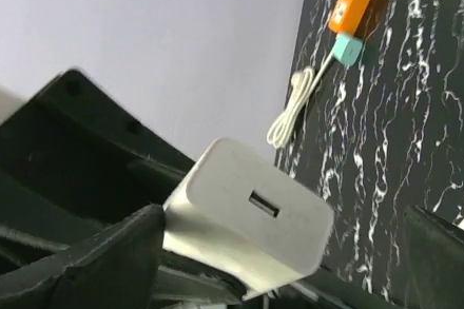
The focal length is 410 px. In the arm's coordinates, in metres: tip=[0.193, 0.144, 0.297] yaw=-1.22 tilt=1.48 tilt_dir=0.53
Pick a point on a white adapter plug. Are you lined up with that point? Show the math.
White adapter plug: at (240, 218)
Spot straight below the gripper: (283, 211)
Error right in the image ≈ 0.005 m (as if seen from straight overhead; perspective puts the point's pixel left of the landing spot)
Error up in the image ≈ -0.007 m
Image right, in the arm's axes = (cos(yaw), sin(yaw)) = (cos(-1.22), sin(-1.22)) = (0.344, -0.939)
Image up, in the arm's axes = (-sin(yaw), cos(yaw)) = (0.939, 0.344)
Move = error right · image right + error up · image up = 0.005 · (0.344, -0.939) + (-0.007) · (0.939, 0.344) = (-0.005, -0.007) m
New position = tip + move = (0.193, 0.144) + (-0.005, -0.007) = (0.188, 0.137) m
Length of the move = √((-0.005)² + (-0.007)²) = 0.009 m
Lined up (within 0.02 m)? 0.009 < 0.02, so yes
